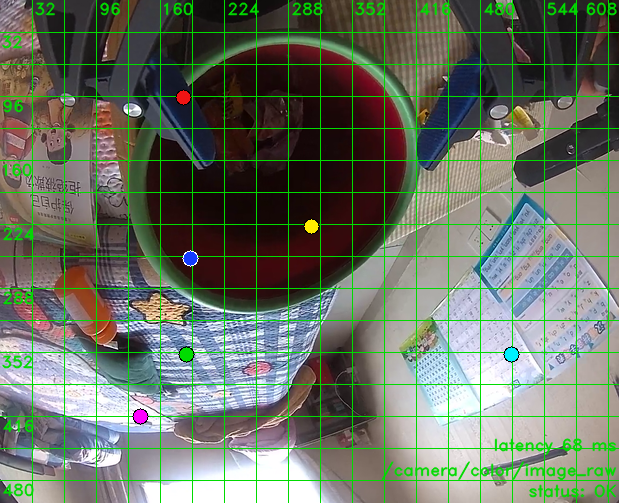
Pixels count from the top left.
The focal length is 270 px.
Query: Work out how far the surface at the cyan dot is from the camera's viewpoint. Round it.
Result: 78 cm
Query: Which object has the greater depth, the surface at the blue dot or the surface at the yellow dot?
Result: the surface at the yellow dot
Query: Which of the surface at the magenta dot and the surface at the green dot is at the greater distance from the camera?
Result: the surface at the magenta dot
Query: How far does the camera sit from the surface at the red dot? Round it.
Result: 7 cm
